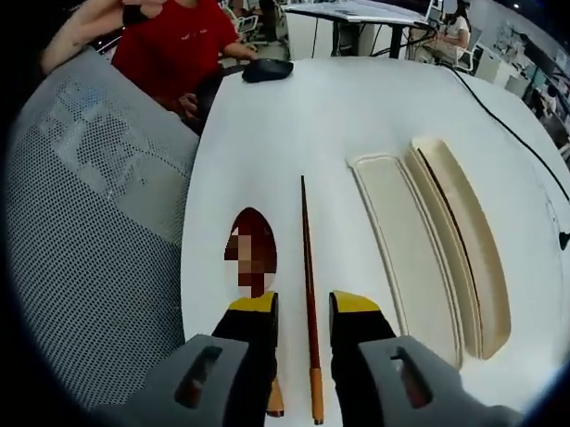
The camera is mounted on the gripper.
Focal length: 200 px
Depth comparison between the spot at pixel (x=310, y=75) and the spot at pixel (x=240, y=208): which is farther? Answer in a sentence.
Checking the spot at pixel (x=310, y=75) against the spot at pixel (x=240, y=208), the farther from the camera turns out to be the spot at pixel (x=310, y=75).
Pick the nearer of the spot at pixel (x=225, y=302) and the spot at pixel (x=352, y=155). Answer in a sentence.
Between the spot at pixel (x=352, y=155) and the spot at pixel (x=225, y=302), the nearer to the camera turns out to be the spot at pixel (x=225, y=302).
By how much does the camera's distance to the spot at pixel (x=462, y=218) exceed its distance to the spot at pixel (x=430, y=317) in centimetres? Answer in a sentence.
Along the viewing axis, the spot at pixel (x=462, y=218) lies beyond the spot at pixel (x=430, y=317) by 2.2 cm.
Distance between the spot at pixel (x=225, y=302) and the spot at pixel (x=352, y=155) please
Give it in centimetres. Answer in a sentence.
The spot at pixel (x=352, y=155) lies at a distance from the spot at pixel (x=225, y=302) of about 19.0 cm.
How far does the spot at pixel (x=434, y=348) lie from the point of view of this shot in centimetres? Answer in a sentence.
The camera sees the spot at pixel (x=434, y=348) at a depth of 9.8 cm.
